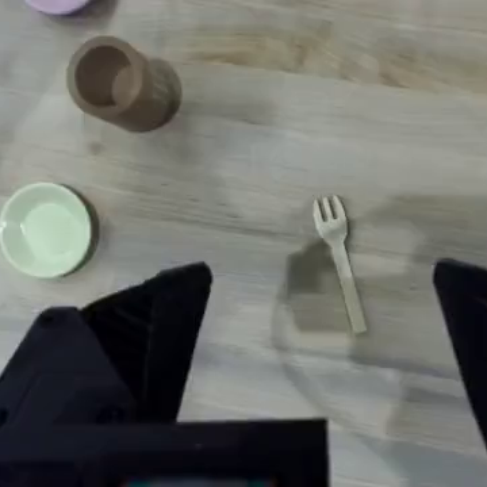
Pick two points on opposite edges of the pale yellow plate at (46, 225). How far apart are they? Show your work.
True span ≈ 7.9 cm
Edges: (45, 183), (45, 277)
Apparent span = 277 − 183 = 94 px
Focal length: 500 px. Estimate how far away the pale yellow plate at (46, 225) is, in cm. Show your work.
Distance = focal length × true span ÷ apparent span = 500 × 7.9 ÷ 94 = 42.0 cm
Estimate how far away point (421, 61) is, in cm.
39.5
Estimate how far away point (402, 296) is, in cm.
39.8
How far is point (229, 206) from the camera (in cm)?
40.8
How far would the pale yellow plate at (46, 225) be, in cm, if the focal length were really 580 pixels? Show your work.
Distance = focal length × true span ÷ apparent span = 580 × 7.9 ÷ 94 = 48.7 cm
